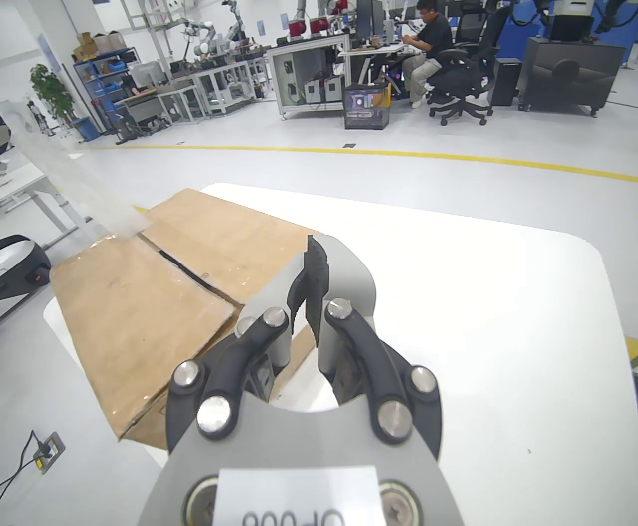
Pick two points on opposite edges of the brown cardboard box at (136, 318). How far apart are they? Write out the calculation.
Real size ≈ 26.9 cm
Edge pixels: (91, 384), (221, 199)
Size in the image = sqrt((221 - 91)^2 + (384 - 199)^2) = 226 px
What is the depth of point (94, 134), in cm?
477.8
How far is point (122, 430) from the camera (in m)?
0.156
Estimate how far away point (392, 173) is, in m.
1.879
